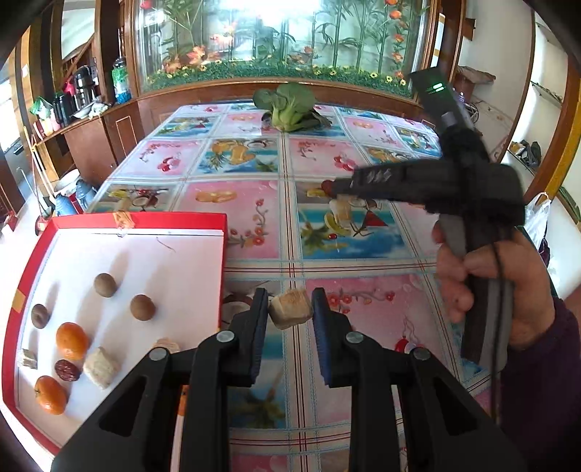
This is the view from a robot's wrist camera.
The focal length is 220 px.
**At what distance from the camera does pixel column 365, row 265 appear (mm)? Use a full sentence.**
From the viewpoint of this photo, pixel column 365, row 265 is 204 mm away.

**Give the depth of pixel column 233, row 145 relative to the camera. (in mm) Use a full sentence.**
The distance between the lens and pixel column 233, row 145 is 349 mm.

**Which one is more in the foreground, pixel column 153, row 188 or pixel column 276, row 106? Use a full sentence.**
Between pixel column 153, row 188 and pixel column 276, row 106, the one more in the foreground is pixel column 153, row 188.

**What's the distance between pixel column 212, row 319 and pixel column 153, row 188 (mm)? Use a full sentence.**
The distance of pixel column 212, row 319 from pixel column 153, row 188 is about 212 mm.

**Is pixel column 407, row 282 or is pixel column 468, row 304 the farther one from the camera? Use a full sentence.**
Between pixel column 407, row 282 and pixel column 468, row 304, the one lying at greater depth is pixel column 407, row 282.

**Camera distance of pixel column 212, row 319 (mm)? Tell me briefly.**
Pixel column 212, row 319 sits 155 mm from the camera.

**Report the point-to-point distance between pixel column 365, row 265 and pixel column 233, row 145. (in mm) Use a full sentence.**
In the real scene, pixel column 365, row 265 and pixel column 233, row 145 are separated by 289 mm, point to point.

